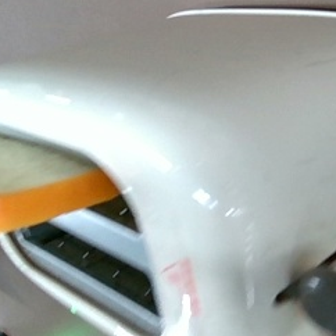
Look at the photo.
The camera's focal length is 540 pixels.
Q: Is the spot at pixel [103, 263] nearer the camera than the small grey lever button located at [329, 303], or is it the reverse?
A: the small grey lever button located at [329, 303]
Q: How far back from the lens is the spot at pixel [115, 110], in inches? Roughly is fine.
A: approx. 8 inches
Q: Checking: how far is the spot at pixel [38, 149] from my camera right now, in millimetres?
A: approx. 251 millimetres
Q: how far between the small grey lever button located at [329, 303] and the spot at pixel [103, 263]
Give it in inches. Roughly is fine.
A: approx. 6 inches
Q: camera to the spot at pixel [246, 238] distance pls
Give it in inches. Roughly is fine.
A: approx. 7 inches
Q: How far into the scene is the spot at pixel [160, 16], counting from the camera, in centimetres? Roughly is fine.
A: approx. 40 centimetres
